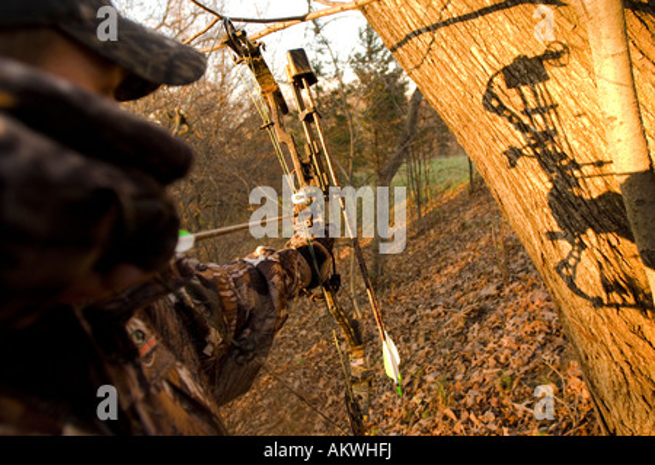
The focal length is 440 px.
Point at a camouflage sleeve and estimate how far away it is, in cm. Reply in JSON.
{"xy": [220, 324], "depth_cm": 66.1}
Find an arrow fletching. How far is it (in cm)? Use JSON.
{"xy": [392, 362], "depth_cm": 96.7}
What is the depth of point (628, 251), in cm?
75.5
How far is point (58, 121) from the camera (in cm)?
37.6
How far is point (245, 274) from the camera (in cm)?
74.1
